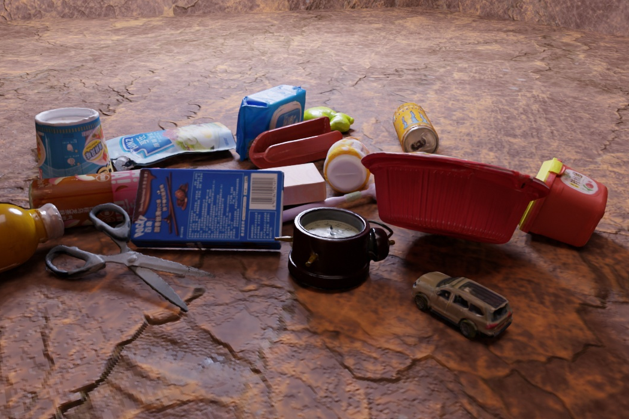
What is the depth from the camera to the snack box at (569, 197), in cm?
63.1
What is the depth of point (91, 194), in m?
0.598
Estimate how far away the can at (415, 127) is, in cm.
89.7
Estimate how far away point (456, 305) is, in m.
0.468
